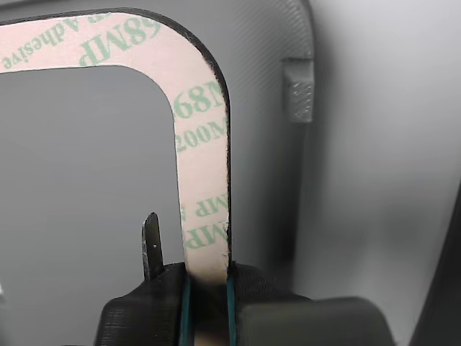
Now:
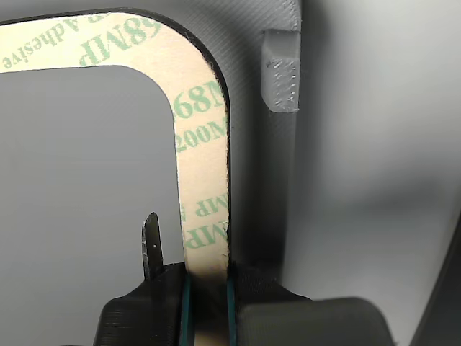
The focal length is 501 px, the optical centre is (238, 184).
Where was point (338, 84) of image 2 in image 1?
[342, 106]
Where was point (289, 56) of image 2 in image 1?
[306, 77]
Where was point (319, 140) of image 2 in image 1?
[326, 155]
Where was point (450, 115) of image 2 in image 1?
[439, 131]
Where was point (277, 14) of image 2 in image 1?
[294, 46]
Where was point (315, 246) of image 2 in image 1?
[322, 250]
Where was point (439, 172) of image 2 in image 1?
[430, 182]
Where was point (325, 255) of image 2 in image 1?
[331, 258]
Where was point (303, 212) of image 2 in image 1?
[312, 219]
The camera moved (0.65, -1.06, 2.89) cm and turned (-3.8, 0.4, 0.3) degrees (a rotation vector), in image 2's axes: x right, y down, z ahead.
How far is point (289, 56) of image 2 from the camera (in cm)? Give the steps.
In image 1: (306, 77)
Lens distortion: too large to triangulate
Depth: about 9.9 cm
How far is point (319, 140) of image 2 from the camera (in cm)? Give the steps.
In image 1: (326, 155)
Lens distortion: small
Corrected for the turn = (326, 155) rotated by (3.8, -0.4, -0.3) degrees = (323, 121)
Parallax in y = 121 - 140 = -19 px
Pixels from centre = 121 - 184 = -63 px
Depth = (focal length * move down - pixels from centre * move ahead) / parallax = (501 * (-1.06) - (-63) * 2.89) / (-19) = (-531.06 - (-182.07)) / (-19) = -348.99 / (-19) = 18.4 cm
